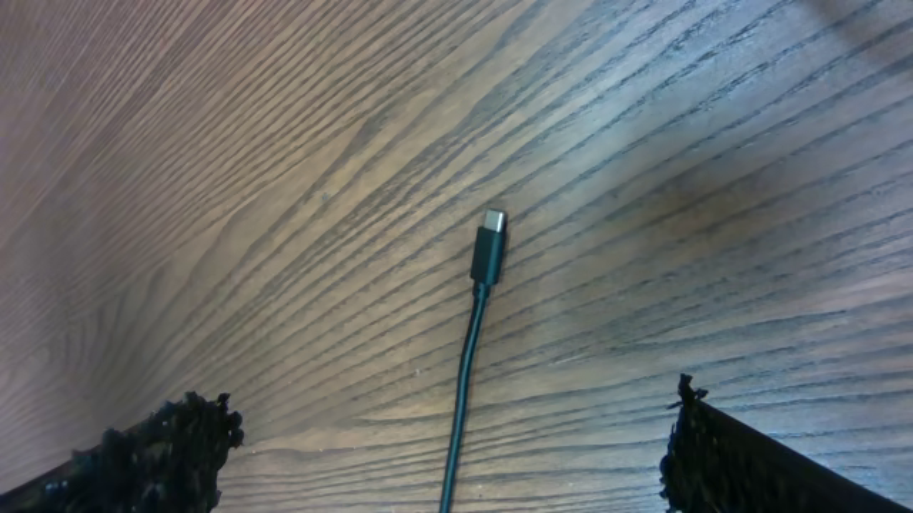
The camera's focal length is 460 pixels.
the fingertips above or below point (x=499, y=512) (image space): above
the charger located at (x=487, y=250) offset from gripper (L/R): right 1.2 centimetres
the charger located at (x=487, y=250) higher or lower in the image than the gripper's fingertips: higher
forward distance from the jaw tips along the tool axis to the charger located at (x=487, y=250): 8.6 centimetres
